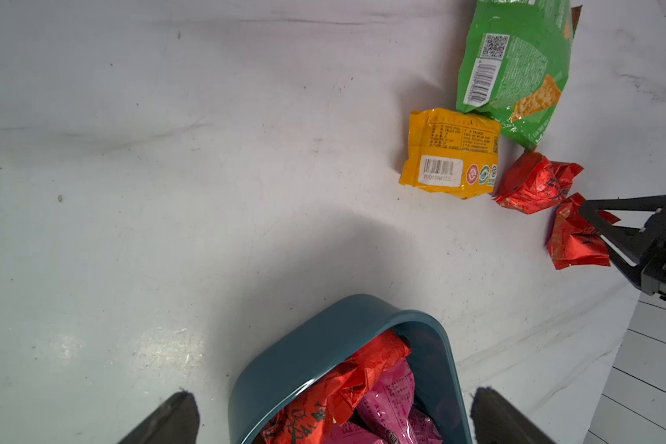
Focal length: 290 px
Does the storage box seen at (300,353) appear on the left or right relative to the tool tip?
Left.
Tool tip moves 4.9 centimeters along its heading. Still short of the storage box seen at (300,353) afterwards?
Yes.
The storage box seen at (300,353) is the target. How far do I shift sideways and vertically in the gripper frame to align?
1.1 centimeters left, 5.8 centimeters down.
